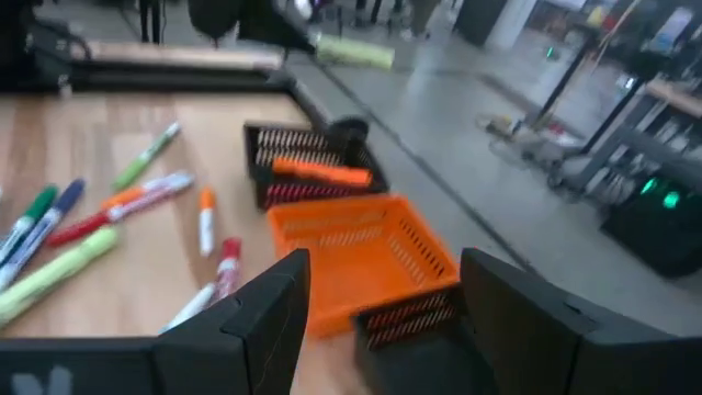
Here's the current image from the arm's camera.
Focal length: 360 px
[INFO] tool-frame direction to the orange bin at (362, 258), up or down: down
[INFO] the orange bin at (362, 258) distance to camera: 14.7 inches
